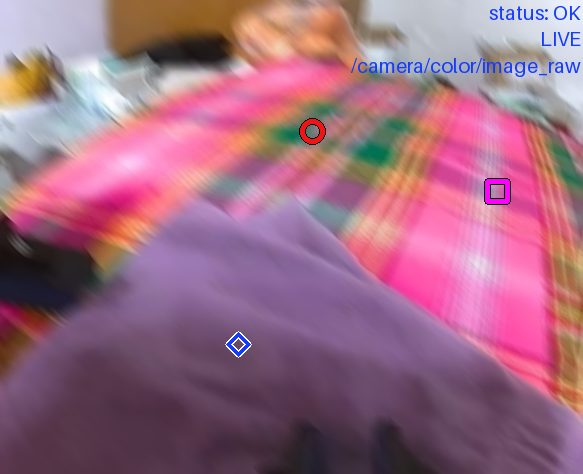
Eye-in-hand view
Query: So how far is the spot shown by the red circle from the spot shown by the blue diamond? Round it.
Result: Around 10 inches.
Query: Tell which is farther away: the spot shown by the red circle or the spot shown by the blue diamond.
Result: The spot shown by the red circle.
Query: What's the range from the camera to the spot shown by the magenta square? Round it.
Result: Around 11 inches.
